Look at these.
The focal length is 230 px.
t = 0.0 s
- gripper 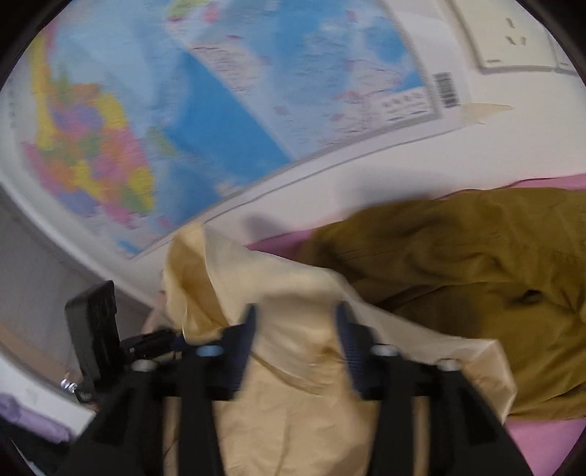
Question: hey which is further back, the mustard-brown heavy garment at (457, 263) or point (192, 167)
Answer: Point (192, 167) is more distant.

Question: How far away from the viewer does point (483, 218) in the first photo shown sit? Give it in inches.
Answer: I'd say 4.8 inches.

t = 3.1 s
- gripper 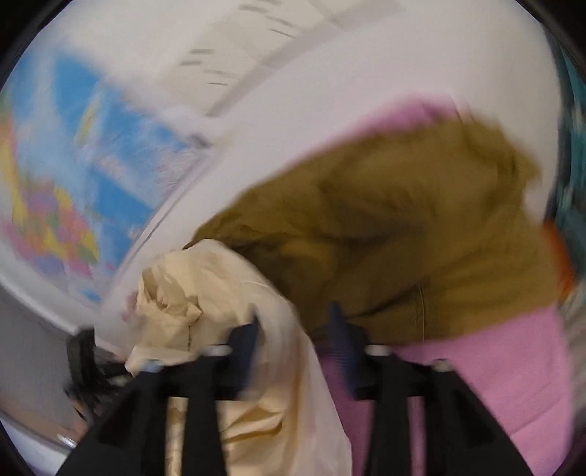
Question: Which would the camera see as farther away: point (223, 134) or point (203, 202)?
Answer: The farther one is point (203, 202).

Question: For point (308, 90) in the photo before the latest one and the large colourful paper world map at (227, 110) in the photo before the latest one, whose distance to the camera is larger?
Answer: The large colourful paper world map at (227, 110) in the photo before the latest one is more distant.

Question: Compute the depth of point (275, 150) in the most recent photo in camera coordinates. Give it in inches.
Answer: 11.7 inches.

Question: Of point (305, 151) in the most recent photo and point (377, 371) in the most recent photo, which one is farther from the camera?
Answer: Point (305, 151) in the most recent photo lies farther out.

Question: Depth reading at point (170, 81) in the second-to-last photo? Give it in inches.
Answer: I'd estimate 5.5 inches.

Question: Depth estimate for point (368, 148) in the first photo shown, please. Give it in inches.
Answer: I'd say 6.7 inches.

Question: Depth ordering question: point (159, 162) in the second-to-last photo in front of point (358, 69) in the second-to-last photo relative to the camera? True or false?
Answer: False.

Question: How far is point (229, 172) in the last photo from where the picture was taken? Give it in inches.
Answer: Depth: 12.6 inches.

